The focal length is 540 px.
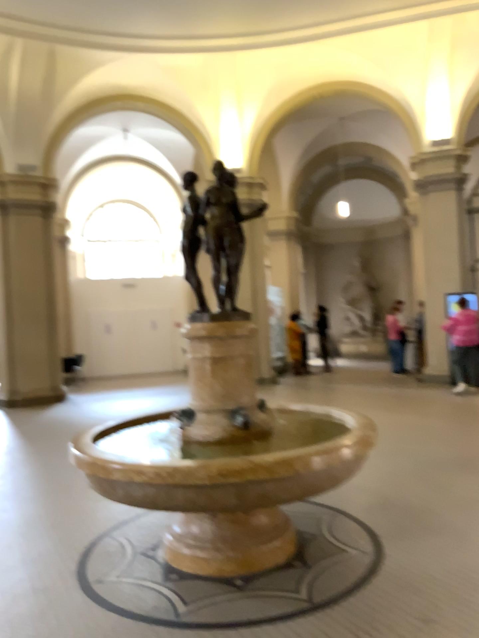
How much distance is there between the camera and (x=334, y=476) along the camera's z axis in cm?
284

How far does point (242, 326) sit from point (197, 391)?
510mm

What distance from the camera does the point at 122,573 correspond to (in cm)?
326

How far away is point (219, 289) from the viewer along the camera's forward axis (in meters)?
3.58

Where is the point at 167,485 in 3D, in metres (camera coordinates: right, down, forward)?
(-0.37, 0.85, 2.71)

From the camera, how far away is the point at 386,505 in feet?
13.5

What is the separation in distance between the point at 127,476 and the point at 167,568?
87cm

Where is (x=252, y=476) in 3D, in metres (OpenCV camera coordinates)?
(0.06, 0.79, 2.69)

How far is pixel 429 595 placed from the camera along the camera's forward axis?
2.82 m

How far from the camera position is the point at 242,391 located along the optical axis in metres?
3.47

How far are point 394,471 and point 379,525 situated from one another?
1.18 meters

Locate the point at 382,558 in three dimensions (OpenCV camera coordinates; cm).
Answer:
(85, 145, 325)

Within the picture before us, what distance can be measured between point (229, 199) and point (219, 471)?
67.8 inches

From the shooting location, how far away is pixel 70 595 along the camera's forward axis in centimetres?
304

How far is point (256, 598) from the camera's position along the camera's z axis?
9.48 feet

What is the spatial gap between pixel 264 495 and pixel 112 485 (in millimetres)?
832

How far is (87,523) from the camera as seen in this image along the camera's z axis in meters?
4.10
